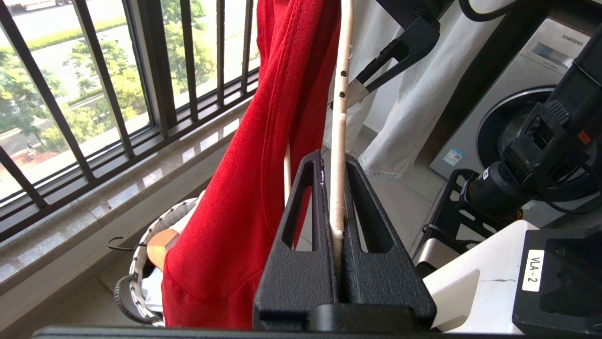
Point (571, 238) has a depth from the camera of 192 mm.
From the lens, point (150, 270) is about 676 mm away.
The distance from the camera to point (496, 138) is 981 mm.
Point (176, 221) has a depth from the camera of 724 mm.
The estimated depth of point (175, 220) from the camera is 721 mm.
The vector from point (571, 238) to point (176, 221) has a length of 716 mm.
